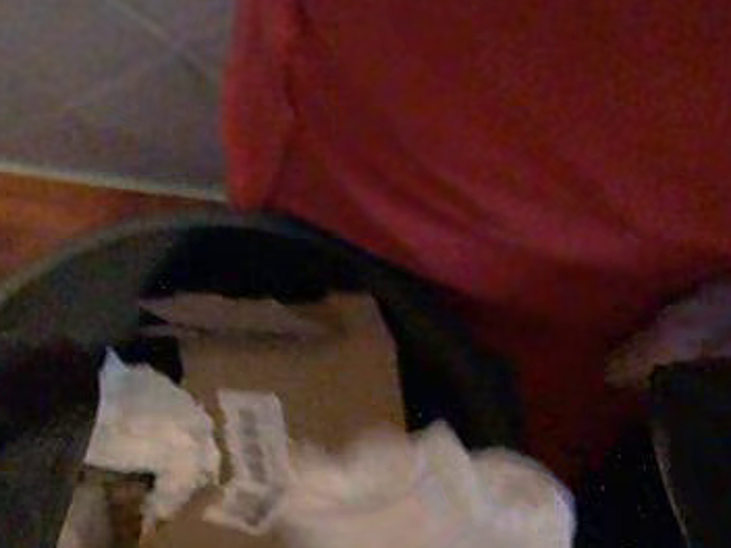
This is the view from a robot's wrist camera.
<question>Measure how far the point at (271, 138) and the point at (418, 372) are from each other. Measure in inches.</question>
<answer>6.4 inches</answer>
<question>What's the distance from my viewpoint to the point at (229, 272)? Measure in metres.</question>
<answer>0.418 metres</answer>
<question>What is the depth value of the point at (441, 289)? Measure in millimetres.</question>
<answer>390 millimetres</answer>
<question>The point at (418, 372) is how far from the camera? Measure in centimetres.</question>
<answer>42.7 centimetres</answer>
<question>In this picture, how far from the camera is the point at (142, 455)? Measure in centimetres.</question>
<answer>49.3 centimetres</answer>
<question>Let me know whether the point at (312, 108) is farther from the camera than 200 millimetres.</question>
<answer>yes</answer>
